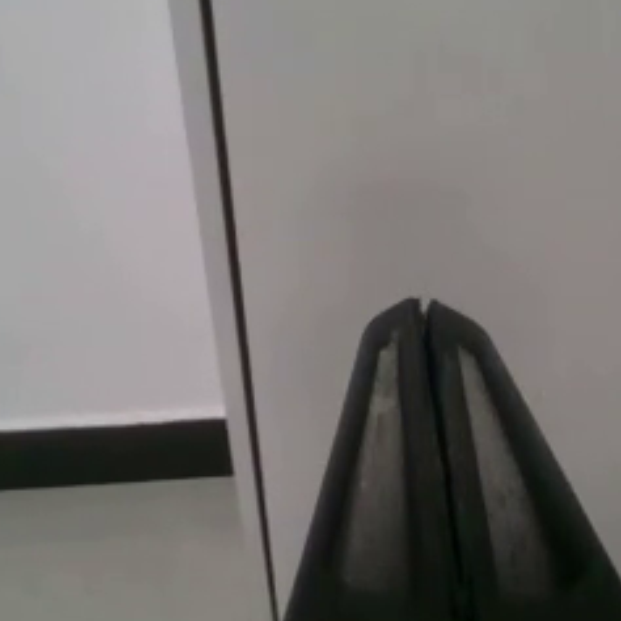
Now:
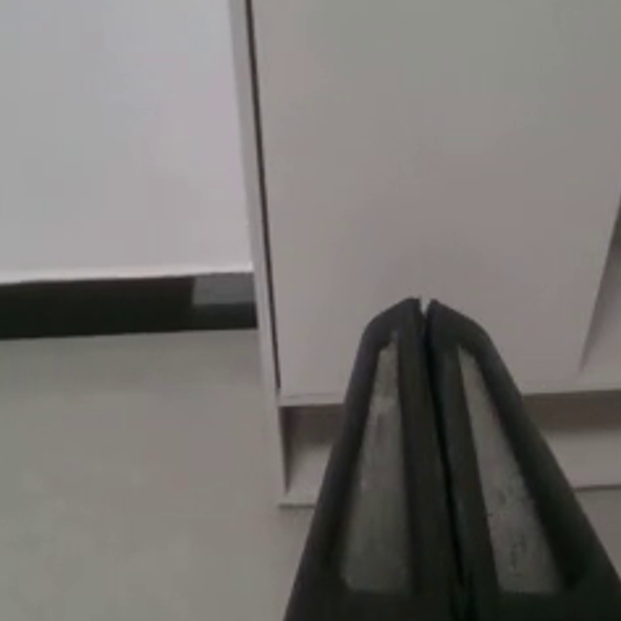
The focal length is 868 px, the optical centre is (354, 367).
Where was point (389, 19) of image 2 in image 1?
[434, 236]
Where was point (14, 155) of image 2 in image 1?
out of view
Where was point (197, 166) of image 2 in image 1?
[171, 302]
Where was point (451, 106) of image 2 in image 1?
[522, 338]
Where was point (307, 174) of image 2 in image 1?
[310, 427]
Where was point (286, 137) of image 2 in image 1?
[279, 387]
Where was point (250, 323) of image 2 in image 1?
[240, 474]
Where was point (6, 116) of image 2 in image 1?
out of view
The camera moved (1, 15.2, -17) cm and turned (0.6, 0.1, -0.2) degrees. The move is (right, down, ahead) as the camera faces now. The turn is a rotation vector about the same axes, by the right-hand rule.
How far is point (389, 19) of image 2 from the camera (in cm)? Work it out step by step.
Same point in image 1: (434, 236)
Lens distortion: small
Without the rotation = (434, 236) rotated by (-0.6, -0.1, 0.2) degrees = (433, 246)
Shift in y = 246 - 19 = 227 px
Pixels from centre = 246 - 367 = -121 px
Depth = (focal length · move down - pixels from centre · move ahead) / shift = (868 · 15.2 - (-121) · (-17)) / 227 = (13193.6 - 2057) / 227 = 11136.6 / 227 = 49.1 cm
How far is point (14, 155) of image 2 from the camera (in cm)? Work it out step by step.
Same point in image 1: out of view, so can't triangulate
Estimated depth ≈ 81.9 cm
